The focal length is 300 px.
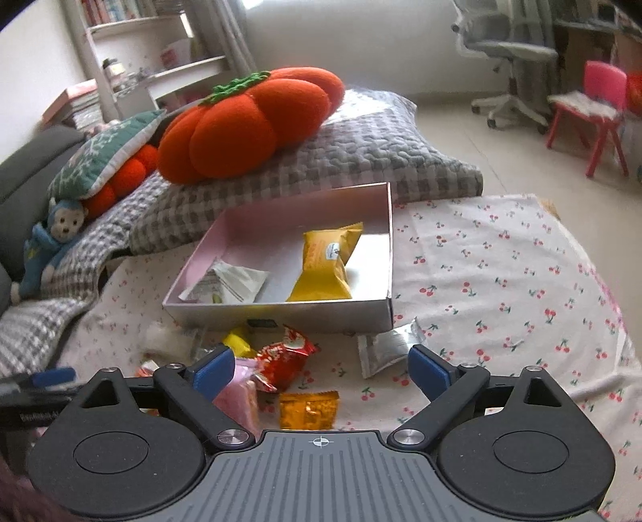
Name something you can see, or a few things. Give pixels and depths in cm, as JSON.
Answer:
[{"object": "yellow packet", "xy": [325, 263], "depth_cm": 28.5}, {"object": "white printed packet", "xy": [229, 283], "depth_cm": 32.1}, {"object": "silver pouch", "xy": [385, 349], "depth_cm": 23.5}, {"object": "orange packet", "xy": [309, 410], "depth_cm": 21.5}, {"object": "shallow pink box", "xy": [281, 311], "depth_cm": 26.9}, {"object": "red packet", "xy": [285, 357], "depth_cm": 23.8}]

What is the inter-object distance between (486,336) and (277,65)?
222.1 centimetres

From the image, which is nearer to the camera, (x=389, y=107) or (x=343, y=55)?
(x=389, y=107)

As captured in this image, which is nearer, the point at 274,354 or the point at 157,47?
the point at 274,354

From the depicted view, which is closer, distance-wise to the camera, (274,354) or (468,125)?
(274,354)

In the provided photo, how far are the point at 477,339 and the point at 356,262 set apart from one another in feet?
0.531

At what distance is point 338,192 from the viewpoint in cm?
39.0

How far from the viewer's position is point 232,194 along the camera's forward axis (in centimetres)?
45.5

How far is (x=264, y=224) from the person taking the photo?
17.57 inches

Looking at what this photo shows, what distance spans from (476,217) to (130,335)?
19.70 inches

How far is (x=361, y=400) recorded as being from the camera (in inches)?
8.87

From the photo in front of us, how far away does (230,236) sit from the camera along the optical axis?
450 millimetres

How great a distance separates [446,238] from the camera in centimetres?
33.4

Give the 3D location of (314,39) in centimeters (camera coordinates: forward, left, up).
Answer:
(158.8, 5.3, 163.6)

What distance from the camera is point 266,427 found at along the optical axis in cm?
22.6

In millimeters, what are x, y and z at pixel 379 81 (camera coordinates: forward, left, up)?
(1787, -413, 1397)

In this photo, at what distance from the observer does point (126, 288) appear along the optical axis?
0.458 meters

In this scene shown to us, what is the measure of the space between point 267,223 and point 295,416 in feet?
1.003
